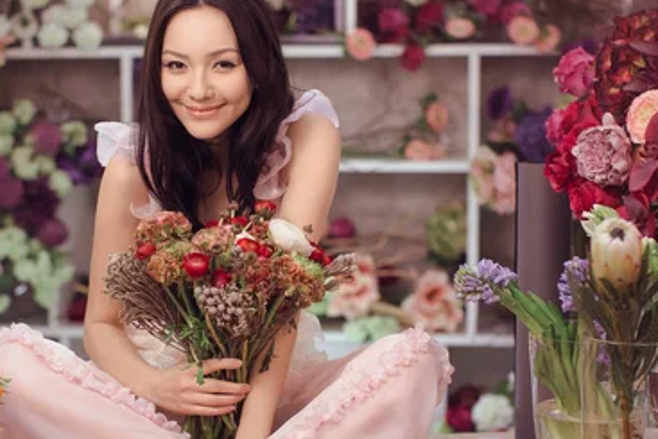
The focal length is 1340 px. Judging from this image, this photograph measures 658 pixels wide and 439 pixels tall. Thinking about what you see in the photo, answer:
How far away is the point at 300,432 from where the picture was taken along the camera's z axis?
6.79 feet

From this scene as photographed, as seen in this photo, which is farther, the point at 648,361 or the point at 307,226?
the point at 307,226

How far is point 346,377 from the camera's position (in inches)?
85.2

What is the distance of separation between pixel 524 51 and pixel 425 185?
534 mm

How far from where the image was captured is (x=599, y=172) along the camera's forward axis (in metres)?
2.01

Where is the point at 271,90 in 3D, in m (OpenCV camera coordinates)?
(-0.10, -0.22, 2.30)

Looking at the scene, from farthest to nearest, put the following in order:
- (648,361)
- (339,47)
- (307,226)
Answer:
(339,47)
(307,226)
(648,361)

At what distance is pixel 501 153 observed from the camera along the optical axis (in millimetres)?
3904

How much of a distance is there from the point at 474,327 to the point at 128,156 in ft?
5.83

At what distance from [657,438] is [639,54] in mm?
569

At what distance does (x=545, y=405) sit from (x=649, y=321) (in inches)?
13.1

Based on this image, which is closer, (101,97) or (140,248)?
(140,248)

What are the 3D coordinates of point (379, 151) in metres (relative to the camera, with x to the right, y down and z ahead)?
(0.15, -0.21, 4.10)

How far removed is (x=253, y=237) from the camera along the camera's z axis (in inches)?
77.9

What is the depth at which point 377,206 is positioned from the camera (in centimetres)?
416

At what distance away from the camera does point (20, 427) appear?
6.82 feet

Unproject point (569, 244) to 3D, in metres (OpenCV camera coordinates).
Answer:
(0.44, 0.05, 2.47)

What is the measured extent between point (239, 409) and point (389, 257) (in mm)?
1976

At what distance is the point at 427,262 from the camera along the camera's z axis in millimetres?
4040

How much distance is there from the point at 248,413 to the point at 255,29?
64 cm

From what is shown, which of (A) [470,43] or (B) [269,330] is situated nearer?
(B) [269,330]

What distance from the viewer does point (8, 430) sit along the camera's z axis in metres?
2.09

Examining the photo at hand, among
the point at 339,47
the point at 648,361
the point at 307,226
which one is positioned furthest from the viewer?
the point at 339,47
